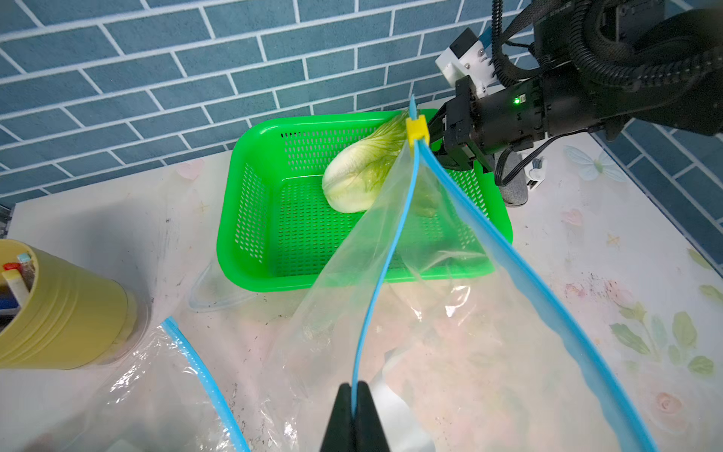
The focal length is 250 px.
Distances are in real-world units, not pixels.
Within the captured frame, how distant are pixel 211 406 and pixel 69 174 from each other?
475 millimetres

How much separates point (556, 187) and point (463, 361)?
0.353 meters

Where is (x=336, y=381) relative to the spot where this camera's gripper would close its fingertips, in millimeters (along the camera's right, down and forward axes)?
(-22, 118, 233)

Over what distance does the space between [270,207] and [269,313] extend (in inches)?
6.54

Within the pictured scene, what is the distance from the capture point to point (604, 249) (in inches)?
16.34

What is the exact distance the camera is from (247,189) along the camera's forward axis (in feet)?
1.245

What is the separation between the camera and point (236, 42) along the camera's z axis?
375 mm

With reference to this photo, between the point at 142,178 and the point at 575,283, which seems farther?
the point at 142,178

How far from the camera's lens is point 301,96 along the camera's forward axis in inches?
18.59

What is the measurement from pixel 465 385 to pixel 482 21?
22.28 inches

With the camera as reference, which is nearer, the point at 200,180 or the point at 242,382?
the point at 242,382

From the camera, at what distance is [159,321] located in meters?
0.371

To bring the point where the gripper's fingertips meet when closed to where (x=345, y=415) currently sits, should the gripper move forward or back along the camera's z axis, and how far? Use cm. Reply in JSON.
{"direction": "back", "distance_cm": 2.0}

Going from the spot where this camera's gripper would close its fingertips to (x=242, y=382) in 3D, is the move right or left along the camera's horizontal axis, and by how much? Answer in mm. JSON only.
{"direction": "left", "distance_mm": 149}

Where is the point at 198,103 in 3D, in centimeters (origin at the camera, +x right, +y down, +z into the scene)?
(-26.3, -22.0, 42.9)

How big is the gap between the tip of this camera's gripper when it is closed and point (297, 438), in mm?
284

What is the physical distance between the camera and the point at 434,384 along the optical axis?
0.335 metres

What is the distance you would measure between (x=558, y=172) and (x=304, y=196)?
1.571ft

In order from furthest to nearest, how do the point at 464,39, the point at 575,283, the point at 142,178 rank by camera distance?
the point at 142,178, the point at 575,283, the point at 464,39

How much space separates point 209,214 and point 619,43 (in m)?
0.514

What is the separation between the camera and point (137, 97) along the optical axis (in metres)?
0.396

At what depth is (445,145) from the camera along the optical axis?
26.6cm

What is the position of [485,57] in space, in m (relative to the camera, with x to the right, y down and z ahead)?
(0.135, -0.175, 0.257)

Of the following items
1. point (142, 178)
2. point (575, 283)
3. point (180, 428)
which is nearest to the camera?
point (180, 428)

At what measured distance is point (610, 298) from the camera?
38.3 cm

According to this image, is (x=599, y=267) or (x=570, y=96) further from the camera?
(x=599, y=267)

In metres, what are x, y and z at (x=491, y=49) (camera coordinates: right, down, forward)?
(0.134, -0.174, 0.244)
